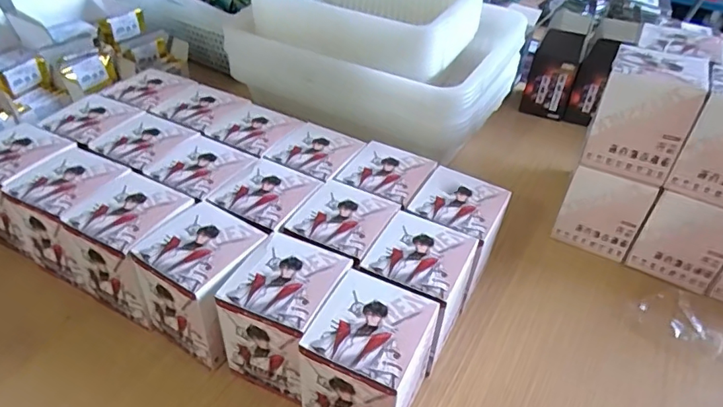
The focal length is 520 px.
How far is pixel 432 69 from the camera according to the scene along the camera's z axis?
635 millimetres

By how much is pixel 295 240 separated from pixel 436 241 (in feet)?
0.414

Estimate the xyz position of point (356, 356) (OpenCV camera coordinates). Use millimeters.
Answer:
(-4, 110, 375)

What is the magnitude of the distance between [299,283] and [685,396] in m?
0.381

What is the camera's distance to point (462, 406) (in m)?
0.471

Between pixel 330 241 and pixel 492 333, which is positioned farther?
pixel 492 333

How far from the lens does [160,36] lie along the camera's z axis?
0.801 m

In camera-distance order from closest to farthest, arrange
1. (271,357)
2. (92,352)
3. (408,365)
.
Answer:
(408,365), (271,357), (92,352)

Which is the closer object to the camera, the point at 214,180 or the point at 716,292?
the point at 214,180

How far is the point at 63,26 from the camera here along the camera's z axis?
32.73 inches

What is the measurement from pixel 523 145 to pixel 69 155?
632 millimetres

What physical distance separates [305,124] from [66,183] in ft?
0.842

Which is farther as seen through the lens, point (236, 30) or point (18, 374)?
point (236, 30)

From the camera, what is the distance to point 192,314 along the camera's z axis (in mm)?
444

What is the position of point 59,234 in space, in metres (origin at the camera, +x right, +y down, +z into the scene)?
(-0.287, 0.029, 0.496)

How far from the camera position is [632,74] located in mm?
513

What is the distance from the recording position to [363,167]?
554 millimetres

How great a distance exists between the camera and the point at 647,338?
0.537m

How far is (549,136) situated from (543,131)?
1.9 centimetres

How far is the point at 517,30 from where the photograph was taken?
708 millimetres

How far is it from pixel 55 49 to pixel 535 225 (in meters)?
0.691

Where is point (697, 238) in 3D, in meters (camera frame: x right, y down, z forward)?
(0.365, 0.038, 0.567)

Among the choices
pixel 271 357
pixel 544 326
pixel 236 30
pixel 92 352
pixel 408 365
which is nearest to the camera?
pixel 408 365
